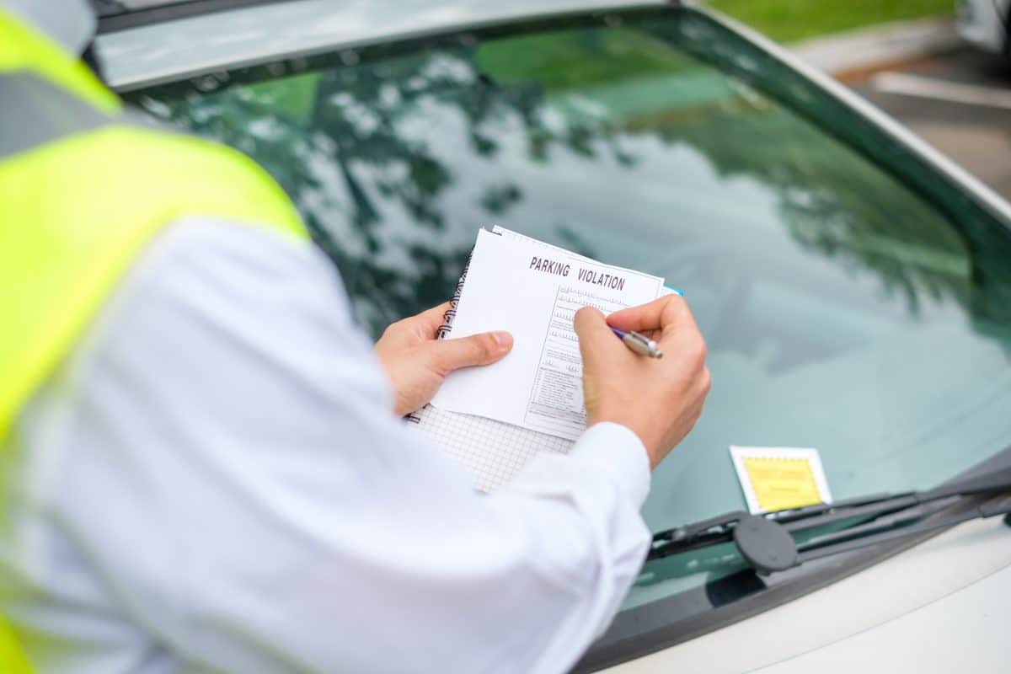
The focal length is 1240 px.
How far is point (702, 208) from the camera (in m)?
1.499
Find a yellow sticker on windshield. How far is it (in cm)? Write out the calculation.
Position in the image: (779, 477)
Opposite edges: (734, 467), (827, 486)
Apparent size = √((827 − 734)² + (486 − 467)²) = 95 px
Actual size ≈ 9.3 cm
Depth = focal length × actual size ÷ apparent size = 1240 × 9.3 ÷ 95 = 121.4 cm
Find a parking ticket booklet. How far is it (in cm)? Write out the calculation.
Position in the image: (536, 360)
Opposite edges: (473, 483), (564, 248)
Apparent size = √((564 − 473)² + (483 − 248)²) = 252 px
Actual size ≈ 21.8 cm
Depth = focal length × actual size ÷ apparent size = 1240 × 21.8 ÷ 252 = 107.3 cm
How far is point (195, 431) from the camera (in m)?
0.670
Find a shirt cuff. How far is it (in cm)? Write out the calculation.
Position in the image: (616, 457)
Opposite edges: (586, 430), (648, 488)
Apparent size = √((648 − 586)² + (488 − 430)²) = 85 px
Actual size ≈ 6.0 cm
Depth = focal length × actual size ÷ apparent size = 1240 × 6.0 ÷ 85 = 87.5 cm
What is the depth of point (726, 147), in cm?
161.4
